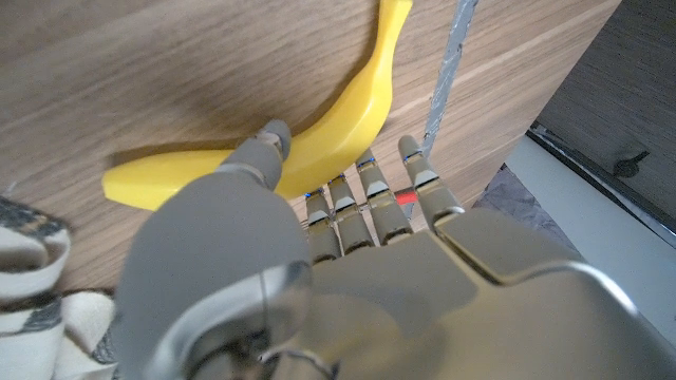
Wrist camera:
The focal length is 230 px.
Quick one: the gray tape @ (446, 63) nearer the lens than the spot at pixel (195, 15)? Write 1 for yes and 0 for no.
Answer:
0
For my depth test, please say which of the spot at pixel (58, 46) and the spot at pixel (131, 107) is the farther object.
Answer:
The spot at pixel (131, 107), by depth.
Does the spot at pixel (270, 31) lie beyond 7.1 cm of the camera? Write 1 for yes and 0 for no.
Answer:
1
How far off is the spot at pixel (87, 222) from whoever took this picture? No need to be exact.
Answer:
Around 13 cm.
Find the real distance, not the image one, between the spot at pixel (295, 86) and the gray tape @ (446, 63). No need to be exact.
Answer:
About 12 cm apart.
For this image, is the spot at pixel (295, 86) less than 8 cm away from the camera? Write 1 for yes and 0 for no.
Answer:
0
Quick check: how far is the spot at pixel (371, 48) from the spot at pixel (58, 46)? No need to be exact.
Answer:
~14 cm
